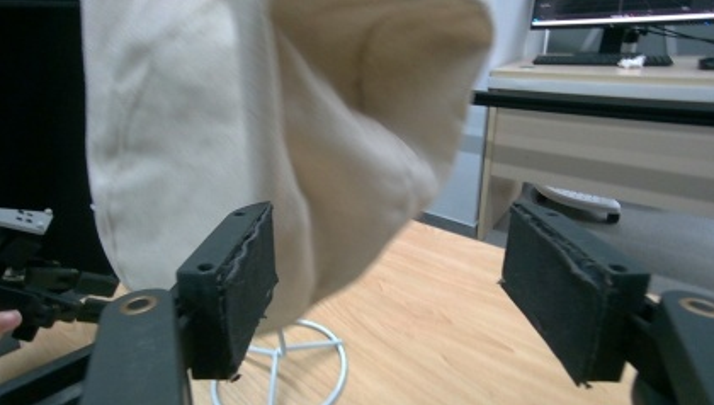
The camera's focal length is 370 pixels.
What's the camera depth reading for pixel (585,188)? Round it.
1.32 meters
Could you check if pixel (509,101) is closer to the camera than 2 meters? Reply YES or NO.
YES
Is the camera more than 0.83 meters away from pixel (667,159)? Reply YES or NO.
YES
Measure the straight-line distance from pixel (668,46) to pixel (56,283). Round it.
1.99 meters
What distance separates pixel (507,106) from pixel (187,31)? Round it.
1.16 meters
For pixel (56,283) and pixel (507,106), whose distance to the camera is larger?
pixel (507,106)
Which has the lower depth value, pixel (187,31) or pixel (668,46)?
pixel (187,31)
